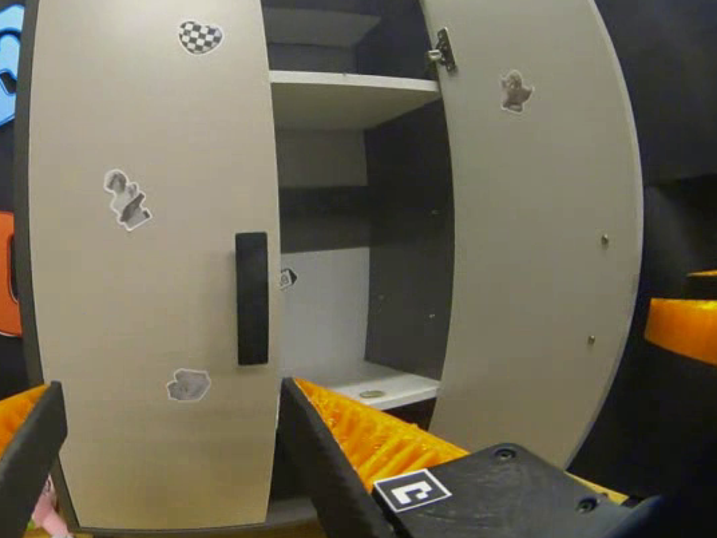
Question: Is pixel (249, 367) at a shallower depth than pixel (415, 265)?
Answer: Yes

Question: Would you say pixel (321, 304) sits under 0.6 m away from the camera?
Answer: No

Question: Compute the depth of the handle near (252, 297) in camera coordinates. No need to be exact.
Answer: About 0.40 m

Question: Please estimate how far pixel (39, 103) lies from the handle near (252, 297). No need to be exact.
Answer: About 0.30 m

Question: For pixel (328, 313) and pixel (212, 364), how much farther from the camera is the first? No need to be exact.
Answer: About 0.38 m

